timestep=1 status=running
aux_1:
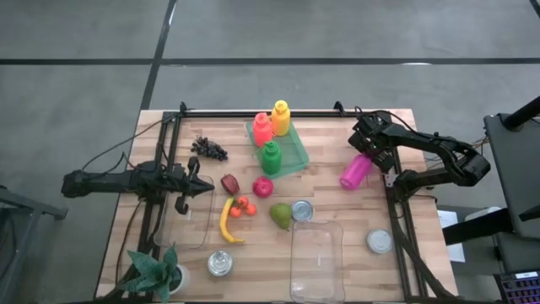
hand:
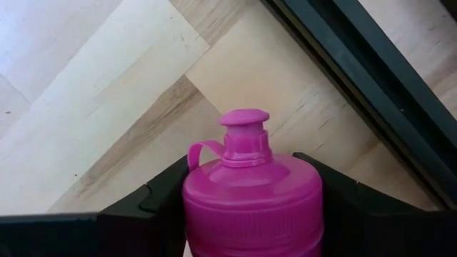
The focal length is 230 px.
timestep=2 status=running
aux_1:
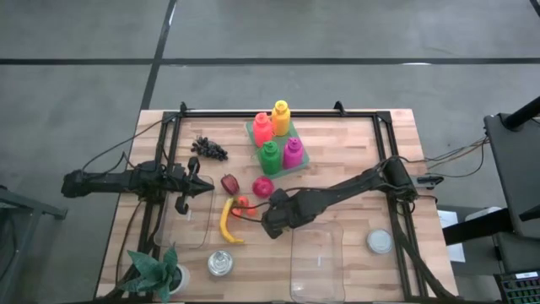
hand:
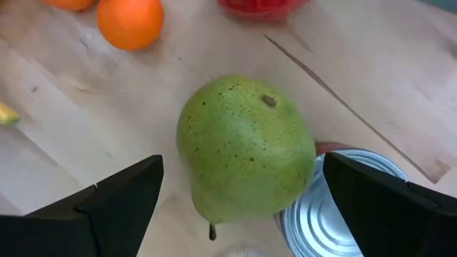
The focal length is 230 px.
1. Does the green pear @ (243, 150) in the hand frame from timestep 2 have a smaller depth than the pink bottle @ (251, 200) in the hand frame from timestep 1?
No
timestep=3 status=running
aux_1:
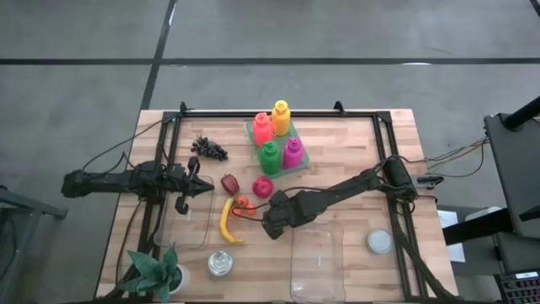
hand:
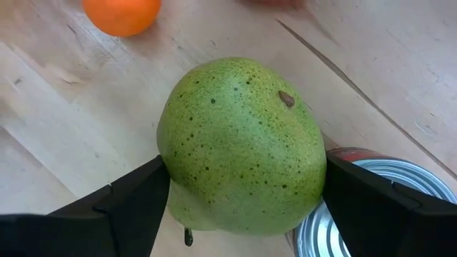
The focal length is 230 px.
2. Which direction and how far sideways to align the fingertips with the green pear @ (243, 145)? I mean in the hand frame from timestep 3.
Left by 0.5 centimetres
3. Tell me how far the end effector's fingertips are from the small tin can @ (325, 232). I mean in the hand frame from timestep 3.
5.1 centimetres
